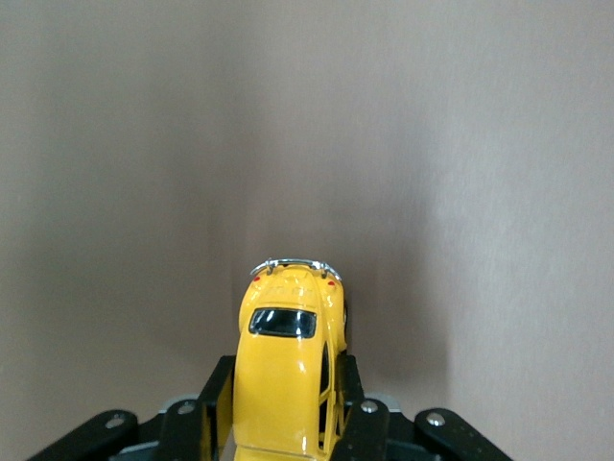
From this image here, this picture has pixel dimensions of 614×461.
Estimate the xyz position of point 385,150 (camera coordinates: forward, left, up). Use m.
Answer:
(0.164, -0.033, 0.037)

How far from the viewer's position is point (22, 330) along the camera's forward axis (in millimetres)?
201

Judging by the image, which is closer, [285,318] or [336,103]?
[285,318]

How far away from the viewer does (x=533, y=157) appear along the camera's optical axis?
152mm

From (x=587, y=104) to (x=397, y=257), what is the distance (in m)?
0.097

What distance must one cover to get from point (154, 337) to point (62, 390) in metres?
0.063

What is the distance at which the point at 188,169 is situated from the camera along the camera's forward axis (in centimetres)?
18.1

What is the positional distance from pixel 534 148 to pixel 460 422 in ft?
0.368

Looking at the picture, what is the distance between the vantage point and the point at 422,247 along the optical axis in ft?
0.528

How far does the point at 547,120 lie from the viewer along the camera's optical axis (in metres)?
0.151

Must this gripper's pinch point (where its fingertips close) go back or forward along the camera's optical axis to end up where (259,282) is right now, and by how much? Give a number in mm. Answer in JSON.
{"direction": "back", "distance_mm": 19}

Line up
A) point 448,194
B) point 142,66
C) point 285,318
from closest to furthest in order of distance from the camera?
point 285,318 < point 448,194 < point 142,66

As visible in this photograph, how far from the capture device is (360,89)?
16.5 cm

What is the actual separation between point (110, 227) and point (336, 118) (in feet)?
0.413

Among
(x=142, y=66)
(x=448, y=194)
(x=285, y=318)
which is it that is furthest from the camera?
(x=142, y=66)

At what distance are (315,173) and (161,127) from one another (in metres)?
0.082

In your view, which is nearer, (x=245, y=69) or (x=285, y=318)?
(x=285, y=318)

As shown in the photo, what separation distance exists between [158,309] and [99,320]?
0.116ft

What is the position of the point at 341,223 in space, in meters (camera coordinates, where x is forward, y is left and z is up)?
(0.167, -0.014, 0.005)

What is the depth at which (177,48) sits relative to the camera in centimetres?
18.2

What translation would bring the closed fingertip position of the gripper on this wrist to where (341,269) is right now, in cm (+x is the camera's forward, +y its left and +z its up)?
(0.3, -2.4, 4.7)

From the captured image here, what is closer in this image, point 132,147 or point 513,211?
point 513,211

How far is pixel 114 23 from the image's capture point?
7.43 inches

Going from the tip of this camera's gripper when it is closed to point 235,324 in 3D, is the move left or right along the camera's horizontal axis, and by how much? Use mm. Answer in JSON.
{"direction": "left", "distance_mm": 25}

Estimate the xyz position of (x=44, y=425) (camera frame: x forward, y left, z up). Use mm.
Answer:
(199, 143, -103)

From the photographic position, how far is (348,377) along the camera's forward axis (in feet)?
0.453

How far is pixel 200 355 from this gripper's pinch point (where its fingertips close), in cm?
4.6
